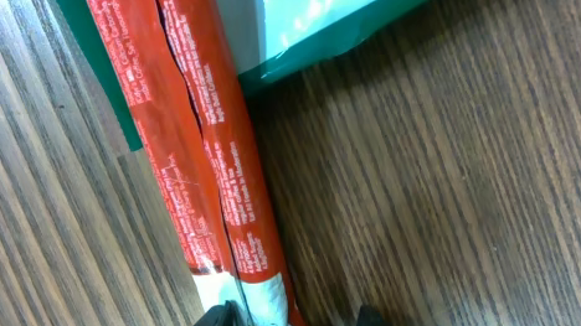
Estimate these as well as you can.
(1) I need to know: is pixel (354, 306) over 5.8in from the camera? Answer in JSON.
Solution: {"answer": false}
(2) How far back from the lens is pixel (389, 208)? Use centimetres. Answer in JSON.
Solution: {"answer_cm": 9.0}
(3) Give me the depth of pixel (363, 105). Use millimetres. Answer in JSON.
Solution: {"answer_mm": 88}
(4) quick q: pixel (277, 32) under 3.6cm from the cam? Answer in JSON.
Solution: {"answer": false}
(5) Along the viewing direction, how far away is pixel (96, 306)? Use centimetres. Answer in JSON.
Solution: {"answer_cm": 11.4}
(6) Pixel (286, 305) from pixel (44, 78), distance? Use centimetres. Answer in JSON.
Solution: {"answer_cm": 8.5}
